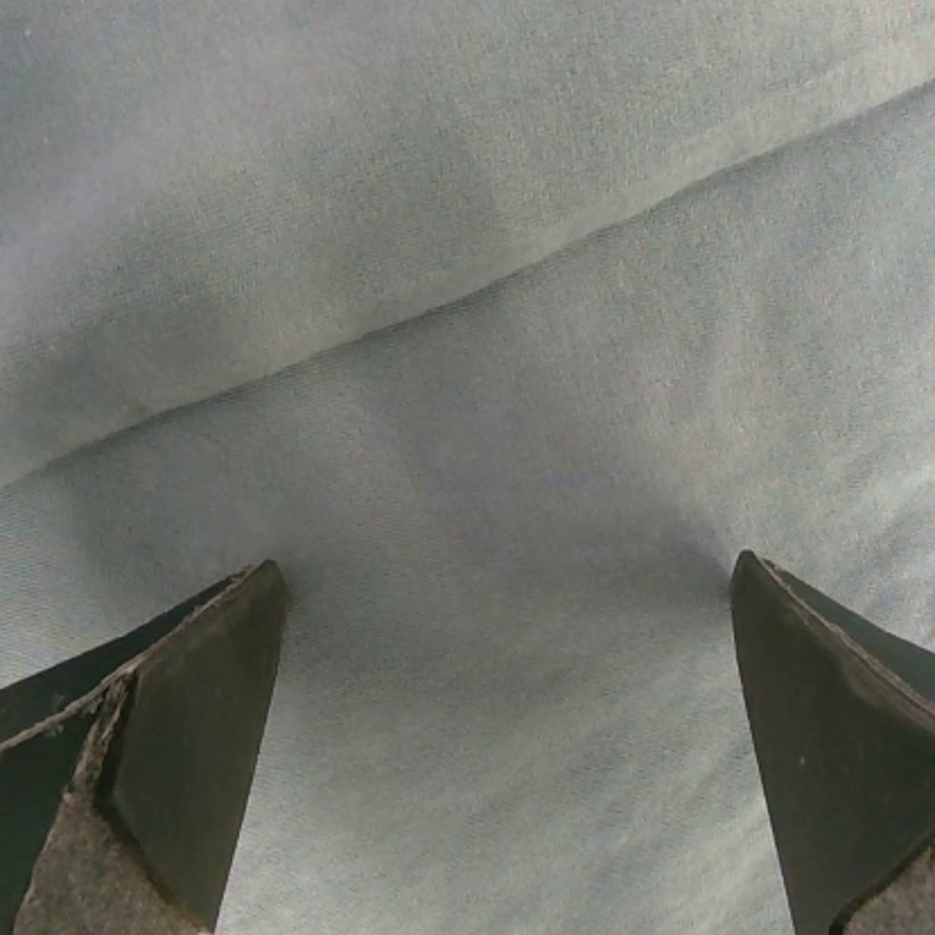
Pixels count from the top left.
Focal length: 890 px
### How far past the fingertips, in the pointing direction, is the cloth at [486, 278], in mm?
approximately 35 millimetres

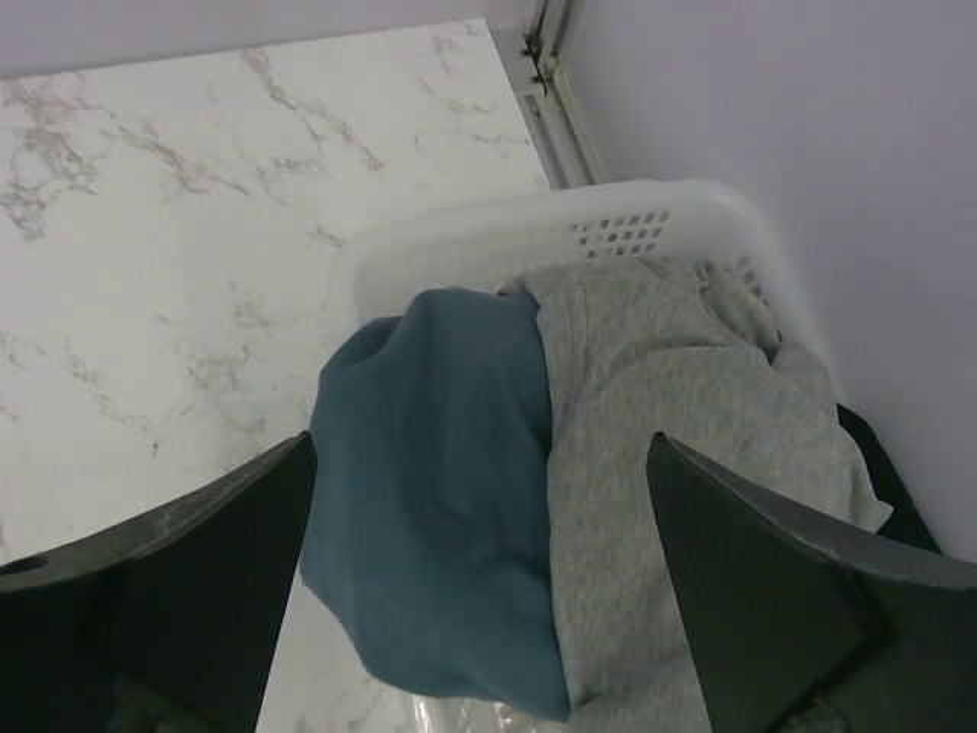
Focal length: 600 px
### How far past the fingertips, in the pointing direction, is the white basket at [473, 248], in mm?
approximately 188 millimetres

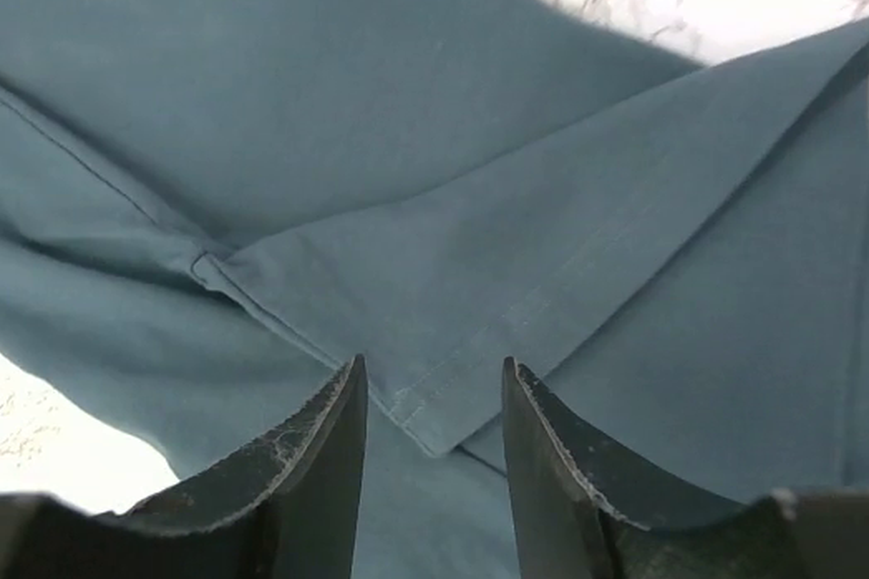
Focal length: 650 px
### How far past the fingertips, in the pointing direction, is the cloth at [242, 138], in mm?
approximately 127 millimetres

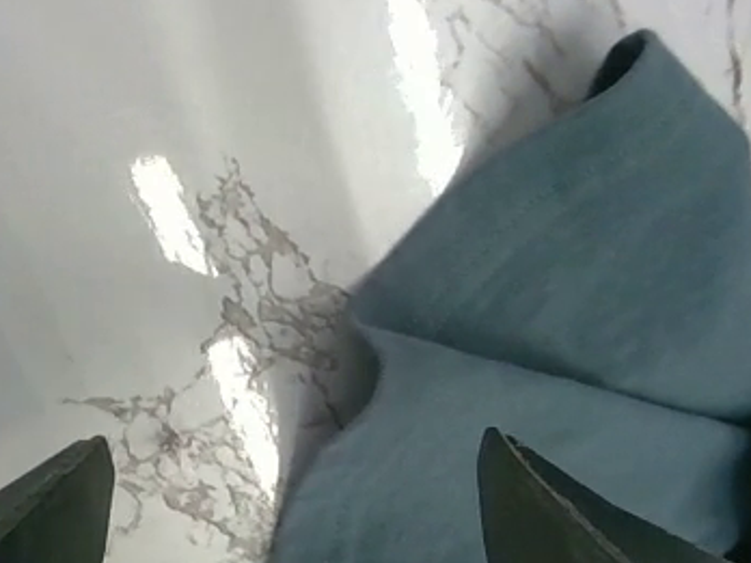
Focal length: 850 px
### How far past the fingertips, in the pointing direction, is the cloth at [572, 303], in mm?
approximately 60 millimetres

